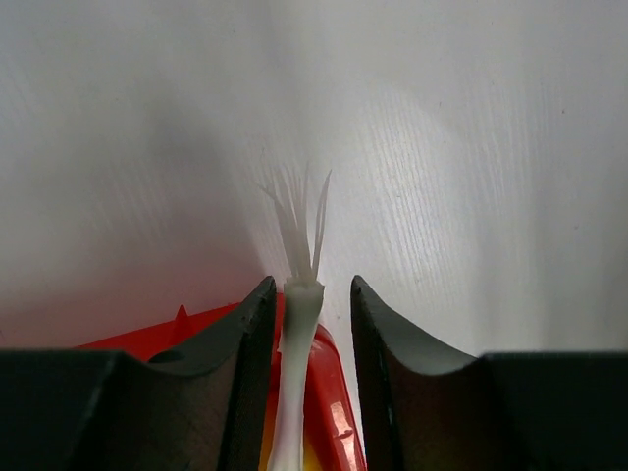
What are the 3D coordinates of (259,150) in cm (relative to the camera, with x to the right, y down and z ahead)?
(-2.9, -4.3, 20.7)

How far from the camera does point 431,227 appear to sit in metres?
0.235

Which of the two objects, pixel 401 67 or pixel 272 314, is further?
pixel 401 67

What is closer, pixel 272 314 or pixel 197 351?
pixel 197 351

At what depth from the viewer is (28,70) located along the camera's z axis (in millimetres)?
181

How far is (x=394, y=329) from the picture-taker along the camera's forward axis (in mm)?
93

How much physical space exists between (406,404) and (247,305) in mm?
62

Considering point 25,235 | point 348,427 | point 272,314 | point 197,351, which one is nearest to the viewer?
point 197,351

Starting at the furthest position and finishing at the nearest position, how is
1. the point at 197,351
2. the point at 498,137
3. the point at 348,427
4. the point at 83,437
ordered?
the point at 498,137
the point at 348,427
the point at 197,351
the point at 83,437

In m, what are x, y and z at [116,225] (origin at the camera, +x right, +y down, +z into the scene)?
(-0.106, -0.003, 0.206)

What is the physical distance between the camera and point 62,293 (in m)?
0.212

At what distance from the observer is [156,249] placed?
21.3cm

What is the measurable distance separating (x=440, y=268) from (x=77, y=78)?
0.739 feet

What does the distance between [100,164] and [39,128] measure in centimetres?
3.1

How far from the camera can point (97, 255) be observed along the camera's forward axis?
0.685 ft

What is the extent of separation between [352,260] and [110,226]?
137 mm

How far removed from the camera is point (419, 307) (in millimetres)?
250

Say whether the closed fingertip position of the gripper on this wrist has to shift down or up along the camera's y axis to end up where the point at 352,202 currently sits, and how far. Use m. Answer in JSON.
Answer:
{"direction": "up", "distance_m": 0.035}

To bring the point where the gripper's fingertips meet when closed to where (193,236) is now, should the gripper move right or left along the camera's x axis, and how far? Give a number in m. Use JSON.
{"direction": "left", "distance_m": 0.065}

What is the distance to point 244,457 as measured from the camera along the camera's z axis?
0.089 meters

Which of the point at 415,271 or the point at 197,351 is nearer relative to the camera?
the point at 197,351

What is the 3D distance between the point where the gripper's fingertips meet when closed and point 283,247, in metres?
0.076

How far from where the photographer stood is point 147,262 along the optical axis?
8.42 inches

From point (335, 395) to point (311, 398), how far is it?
0.010 meters

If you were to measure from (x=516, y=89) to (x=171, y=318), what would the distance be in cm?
24.1

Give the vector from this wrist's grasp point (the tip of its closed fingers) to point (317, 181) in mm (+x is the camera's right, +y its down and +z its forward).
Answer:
(4, -46, 66)

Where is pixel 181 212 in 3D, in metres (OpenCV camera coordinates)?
(-0.072, -0.010, 0.209)
